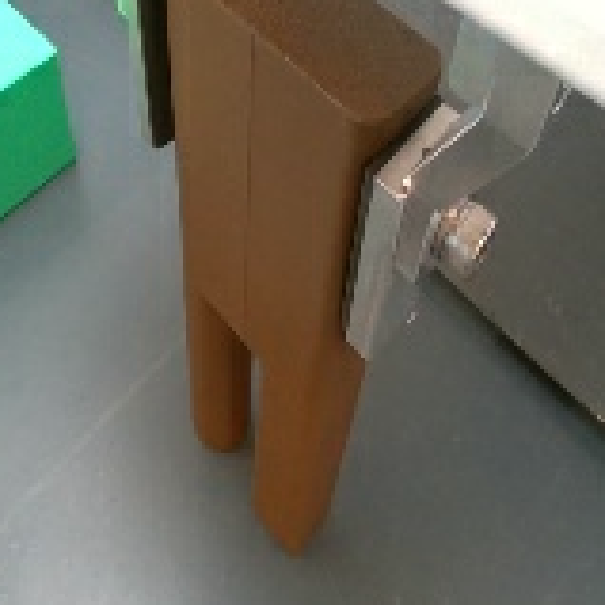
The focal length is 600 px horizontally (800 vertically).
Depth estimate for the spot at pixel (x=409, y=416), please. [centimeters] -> 25.5
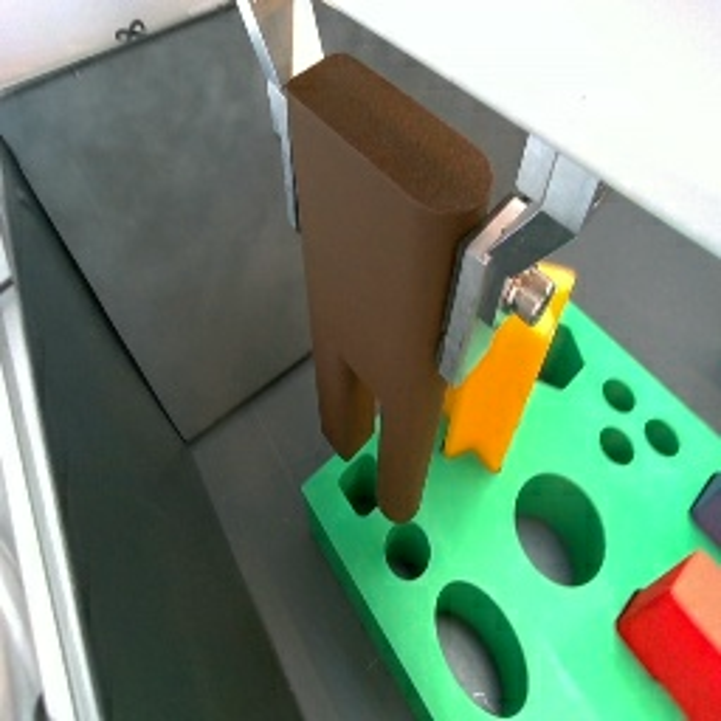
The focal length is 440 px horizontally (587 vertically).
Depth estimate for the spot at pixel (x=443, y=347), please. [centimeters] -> 13.8
